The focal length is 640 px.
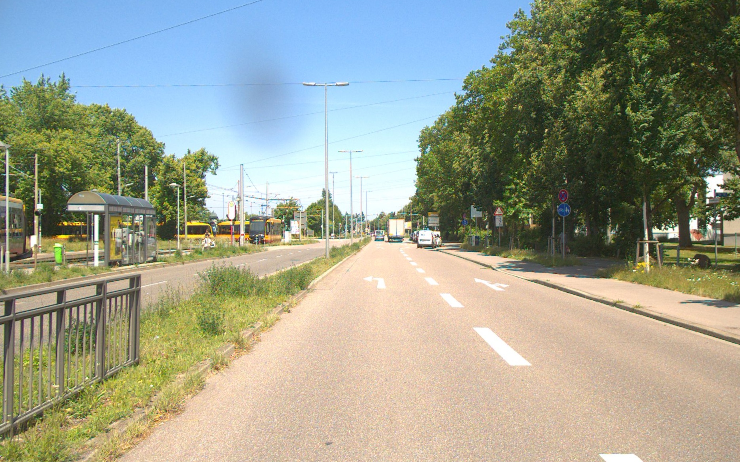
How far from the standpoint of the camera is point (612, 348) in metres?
8.64

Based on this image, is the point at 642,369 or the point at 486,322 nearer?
the point at 642,369

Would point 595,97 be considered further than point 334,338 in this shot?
Yes

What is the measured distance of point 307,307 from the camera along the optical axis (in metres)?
13.1

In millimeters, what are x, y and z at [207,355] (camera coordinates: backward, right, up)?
(-7268, -1832, -1341)

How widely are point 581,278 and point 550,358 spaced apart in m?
14.2

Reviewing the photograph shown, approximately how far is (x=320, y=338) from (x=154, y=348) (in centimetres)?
245

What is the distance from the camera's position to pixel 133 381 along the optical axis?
594 centimetres

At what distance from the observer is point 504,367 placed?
7381 mm

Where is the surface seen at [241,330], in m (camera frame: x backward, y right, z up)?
(-8.41, -1.68, -1.24)

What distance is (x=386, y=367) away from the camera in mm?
7367

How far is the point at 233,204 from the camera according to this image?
51.5 m

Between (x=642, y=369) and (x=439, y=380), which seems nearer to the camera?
(x=439, y=380)

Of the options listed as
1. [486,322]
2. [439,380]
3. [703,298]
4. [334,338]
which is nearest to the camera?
[439,380]

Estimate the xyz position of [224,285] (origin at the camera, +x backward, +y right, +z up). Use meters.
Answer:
(-13.83, -3.13, -1.11)

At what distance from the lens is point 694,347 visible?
889 cm

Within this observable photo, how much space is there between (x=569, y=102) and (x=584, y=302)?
2203cm

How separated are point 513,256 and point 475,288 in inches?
789

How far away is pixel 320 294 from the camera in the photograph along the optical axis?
15.8 meters

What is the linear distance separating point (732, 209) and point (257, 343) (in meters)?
55.0

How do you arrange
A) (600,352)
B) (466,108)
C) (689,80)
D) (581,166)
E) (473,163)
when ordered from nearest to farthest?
(600,352)
(689,80)
(581,166)
(466,108)
(473,163)

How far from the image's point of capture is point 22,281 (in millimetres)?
19633

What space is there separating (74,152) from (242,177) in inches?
1250
